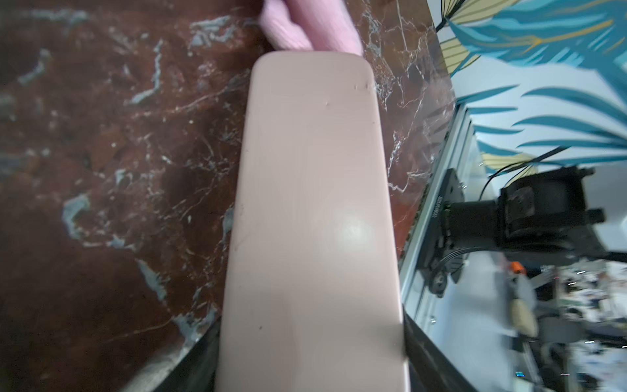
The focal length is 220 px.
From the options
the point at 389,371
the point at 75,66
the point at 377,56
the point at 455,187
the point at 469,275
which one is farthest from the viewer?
the point at 469,275

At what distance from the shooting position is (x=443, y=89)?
419 mm

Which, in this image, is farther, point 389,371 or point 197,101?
point 197,101

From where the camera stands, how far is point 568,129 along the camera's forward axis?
1.455ft

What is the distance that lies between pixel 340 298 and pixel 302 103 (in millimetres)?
79

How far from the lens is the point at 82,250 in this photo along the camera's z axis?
9.1 cm

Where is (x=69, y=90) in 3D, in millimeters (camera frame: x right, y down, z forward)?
(-104, -42, 93)

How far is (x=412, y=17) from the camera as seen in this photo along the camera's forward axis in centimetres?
35.0

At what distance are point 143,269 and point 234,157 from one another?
0.072 m

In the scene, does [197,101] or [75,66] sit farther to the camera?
[197,101]

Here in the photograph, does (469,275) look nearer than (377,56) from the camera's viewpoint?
No

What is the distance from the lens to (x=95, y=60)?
9.9 cm

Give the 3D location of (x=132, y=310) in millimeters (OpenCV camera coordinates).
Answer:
(-82, 49, 100)

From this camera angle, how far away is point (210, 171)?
0.420 feet

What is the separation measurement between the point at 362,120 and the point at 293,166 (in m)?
0.039

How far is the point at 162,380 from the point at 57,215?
0.078 m

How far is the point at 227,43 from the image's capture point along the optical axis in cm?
14.1

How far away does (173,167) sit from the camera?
116 millimetres

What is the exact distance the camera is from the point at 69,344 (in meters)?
0.087

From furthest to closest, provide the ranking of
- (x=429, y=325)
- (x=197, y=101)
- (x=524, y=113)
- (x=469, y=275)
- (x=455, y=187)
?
1. (x=524, y=113)
2. (x=469, y=275)
3. (x=455, y=187)
4. (x=429, y=325)
5. (x=197, y=101)

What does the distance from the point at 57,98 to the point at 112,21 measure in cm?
4.4

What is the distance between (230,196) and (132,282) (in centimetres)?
6.0

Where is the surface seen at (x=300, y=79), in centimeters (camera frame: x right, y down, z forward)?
(-0.6, -5.3, 10.6)
